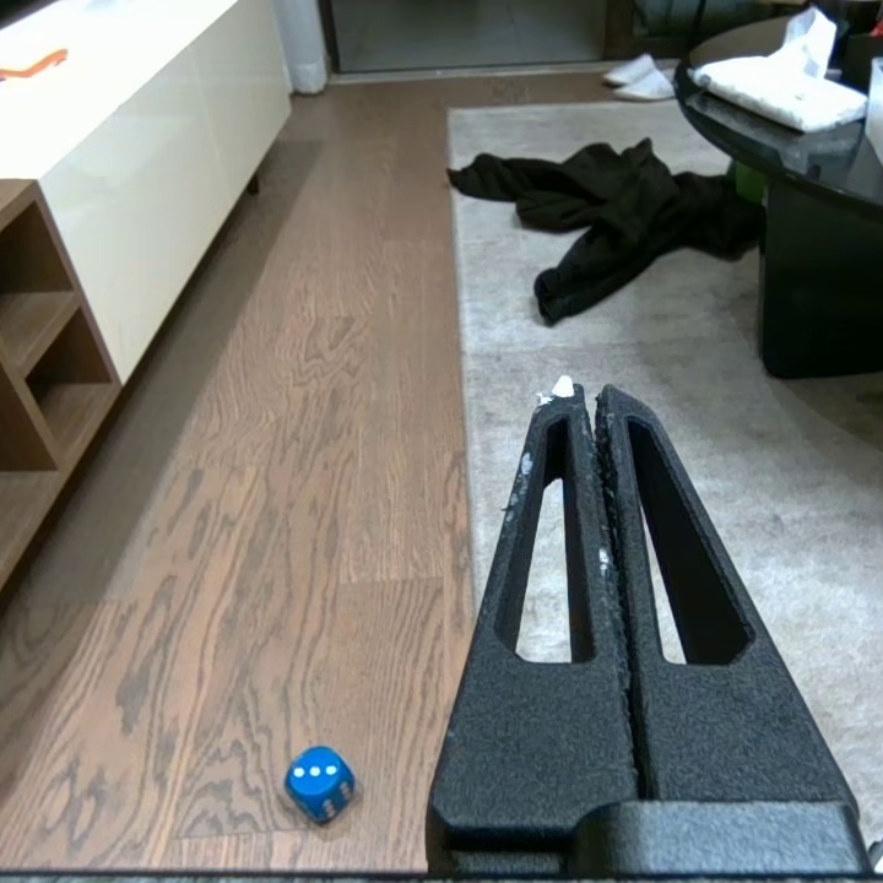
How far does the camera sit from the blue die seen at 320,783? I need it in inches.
Looks like 28.4 in.
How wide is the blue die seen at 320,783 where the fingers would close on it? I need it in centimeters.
Close to 6.9 cm.
